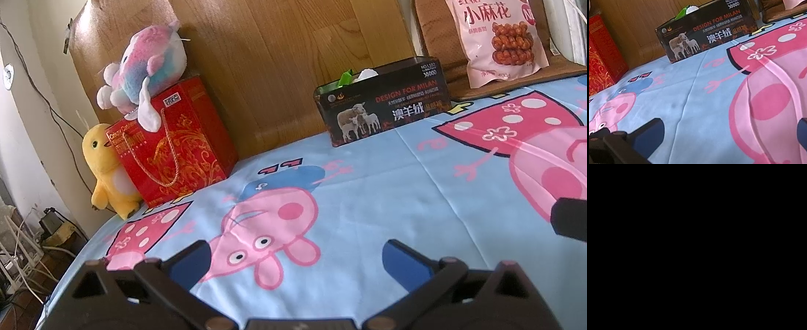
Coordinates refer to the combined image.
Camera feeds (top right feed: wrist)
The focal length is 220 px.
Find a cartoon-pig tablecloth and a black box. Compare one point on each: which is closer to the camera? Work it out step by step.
Cartoon-pig tablecloth: at (706, 79), depth ≈ 31.1 cm
Black box: at (706, 32), depth ≈ 43.4 cm
Depths: 31.1 < 43.4
Closer to the camera: cartoon-pig tablecloth
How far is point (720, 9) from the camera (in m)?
0.413
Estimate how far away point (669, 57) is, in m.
0.462
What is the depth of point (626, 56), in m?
0.625
